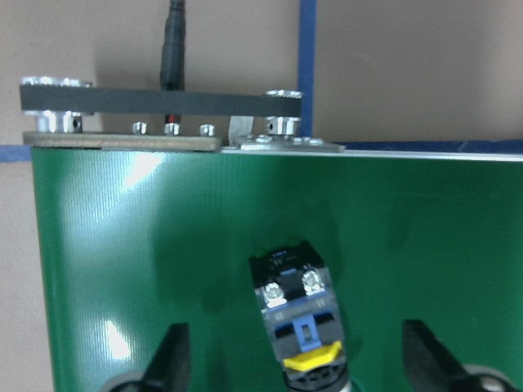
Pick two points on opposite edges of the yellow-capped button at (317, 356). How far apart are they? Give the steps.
Actual size ≈ 2.4 cm
Endpoints: (288, 367), (341, 349)
Size in the image = sqrt((341 - 288)^2 + (367 - 349)^2) = 56 px
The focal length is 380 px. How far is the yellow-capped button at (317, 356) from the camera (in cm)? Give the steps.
Distance = focal length * actual size / size in the image = 380 * 2.4 / 56 = 16.3 cm
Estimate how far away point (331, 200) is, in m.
0.175
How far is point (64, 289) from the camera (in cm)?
16.9
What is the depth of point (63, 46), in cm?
21.0
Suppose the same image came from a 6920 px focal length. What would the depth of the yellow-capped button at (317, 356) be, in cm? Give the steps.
Distance = focal length * actual size / size in the image = 6920 * 2.4 / 56 = 296.6 cm
